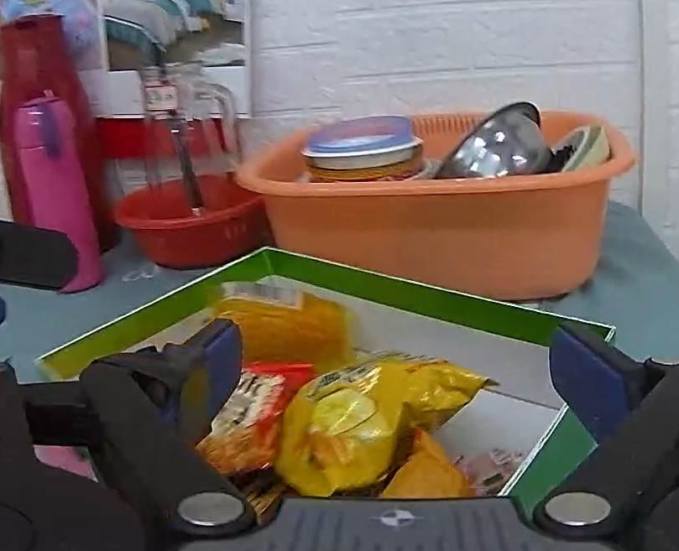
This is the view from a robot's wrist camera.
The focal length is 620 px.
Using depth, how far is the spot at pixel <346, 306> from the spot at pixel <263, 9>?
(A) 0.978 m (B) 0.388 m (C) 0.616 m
(B) 0.388 m
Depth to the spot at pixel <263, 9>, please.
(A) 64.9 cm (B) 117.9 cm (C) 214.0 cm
(A) 64.9 cm
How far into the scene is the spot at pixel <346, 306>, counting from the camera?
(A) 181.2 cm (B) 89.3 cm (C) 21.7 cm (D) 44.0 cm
(D) 44.0 cm
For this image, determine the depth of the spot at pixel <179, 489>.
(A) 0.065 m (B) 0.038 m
(A) 0.065 m
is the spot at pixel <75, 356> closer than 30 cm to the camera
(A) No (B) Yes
(A) No
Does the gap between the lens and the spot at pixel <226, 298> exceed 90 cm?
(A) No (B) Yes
(A) No
